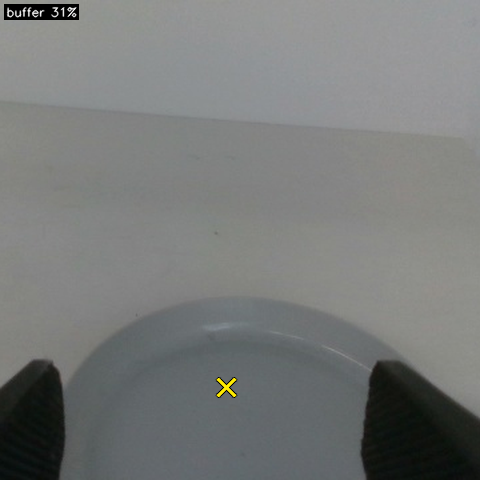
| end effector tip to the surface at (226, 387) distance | 20 cm |
